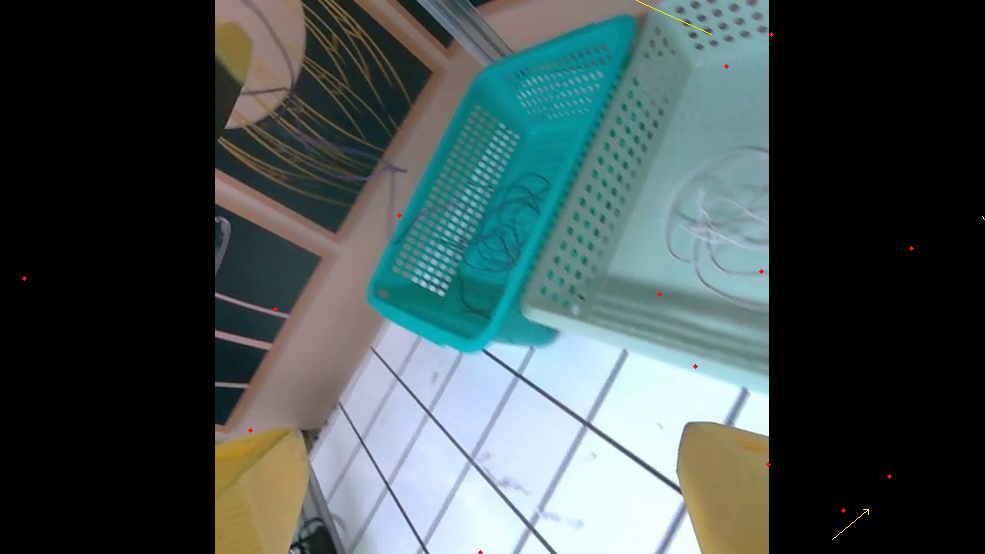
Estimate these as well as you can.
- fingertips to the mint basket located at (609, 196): 37.4 centimetres
